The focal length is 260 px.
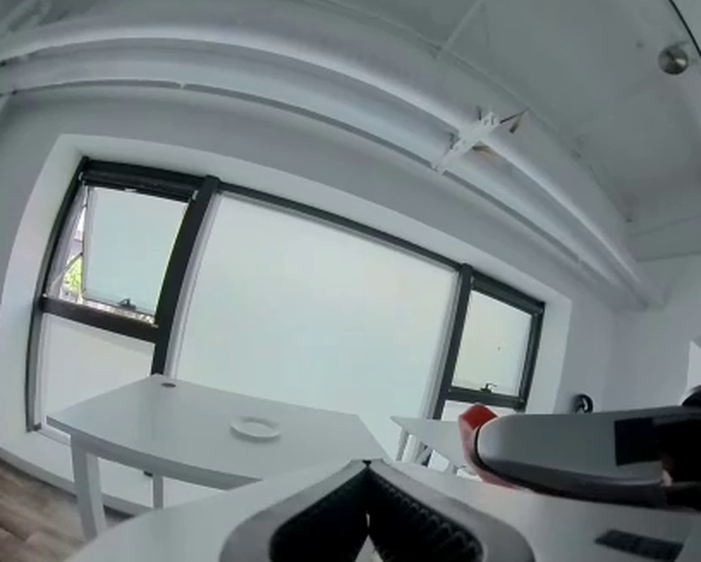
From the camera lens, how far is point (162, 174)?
1277mm

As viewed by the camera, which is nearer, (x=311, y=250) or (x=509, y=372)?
(x=311, y=250)

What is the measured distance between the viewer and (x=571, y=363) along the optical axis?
150.8 cm

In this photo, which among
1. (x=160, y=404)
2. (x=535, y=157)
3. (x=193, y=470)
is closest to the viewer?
(x=193, y=470)

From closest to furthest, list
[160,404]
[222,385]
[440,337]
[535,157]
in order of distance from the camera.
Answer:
[160,404]
[535,157]
[222,385]
[440,337]

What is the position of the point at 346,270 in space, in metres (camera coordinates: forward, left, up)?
(1.503, 0.025, 0.060)

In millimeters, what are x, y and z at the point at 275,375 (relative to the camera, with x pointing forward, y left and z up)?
(1307, 410, -500)

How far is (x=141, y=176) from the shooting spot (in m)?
1.242

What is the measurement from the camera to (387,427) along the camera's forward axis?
1403 millimetres

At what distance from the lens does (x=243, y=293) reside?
4.409ft

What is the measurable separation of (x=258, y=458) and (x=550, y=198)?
1702 millimetres

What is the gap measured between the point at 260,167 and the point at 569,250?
192.9 cm

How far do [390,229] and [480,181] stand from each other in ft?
1.788

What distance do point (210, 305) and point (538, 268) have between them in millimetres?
2020

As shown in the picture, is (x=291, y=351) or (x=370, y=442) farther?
(x=291, y=351)

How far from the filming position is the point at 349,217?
1477 millimetres

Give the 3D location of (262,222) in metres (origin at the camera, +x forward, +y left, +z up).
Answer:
(1.435, 0.491, 0.334)

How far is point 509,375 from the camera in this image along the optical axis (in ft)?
5.550

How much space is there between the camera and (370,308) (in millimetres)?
1499

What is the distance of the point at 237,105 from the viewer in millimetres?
1088

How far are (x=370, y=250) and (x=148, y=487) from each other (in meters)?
1.794

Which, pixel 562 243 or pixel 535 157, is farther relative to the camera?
pixel 562 243

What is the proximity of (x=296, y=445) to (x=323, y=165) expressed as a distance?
3.813 ft
